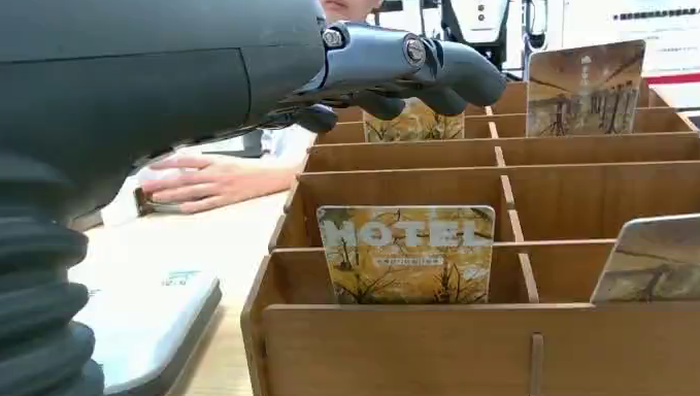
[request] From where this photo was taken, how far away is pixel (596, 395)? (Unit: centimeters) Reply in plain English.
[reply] The estimated depth of pixel (596, 395) from the camera is 14.7 centimeters.
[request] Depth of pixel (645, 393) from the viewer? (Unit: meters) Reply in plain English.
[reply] Seen from the camera, pixel (645, 393) lies at a depth of 0.144 meters.
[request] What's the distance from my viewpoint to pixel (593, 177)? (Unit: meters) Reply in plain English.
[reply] The camera is separated from pixel (593, 177) by 0.203 meters.
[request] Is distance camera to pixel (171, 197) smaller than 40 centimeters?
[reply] nope
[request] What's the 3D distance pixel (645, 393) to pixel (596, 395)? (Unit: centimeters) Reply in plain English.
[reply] The straight-line distance between pixel (645, 393) and pixel (596, 395) is 1.7 centimeters.
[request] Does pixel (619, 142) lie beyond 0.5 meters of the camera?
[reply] nope
